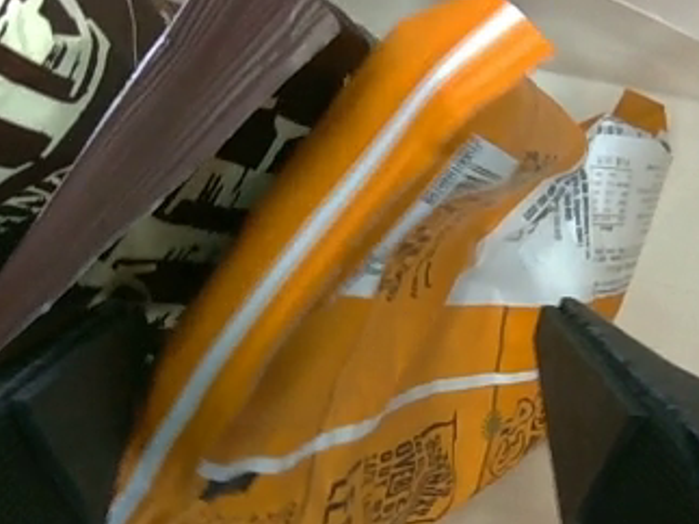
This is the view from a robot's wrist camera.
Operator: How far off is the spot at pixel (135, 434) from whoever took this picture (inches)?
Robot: Around 5 in.
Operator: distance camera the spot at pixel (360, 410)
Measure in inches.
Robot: Around 7 in.
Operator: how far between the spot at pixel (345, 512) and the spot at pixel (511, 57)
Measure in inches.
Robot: Around 5 in.
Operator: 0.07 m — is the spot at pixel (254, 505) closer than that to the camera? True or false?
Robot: False.
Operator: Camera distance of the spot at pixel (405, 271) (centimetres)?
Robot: Around 17 cm.
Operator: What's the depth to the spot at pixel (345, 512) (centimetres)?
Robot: Around 19 cm.
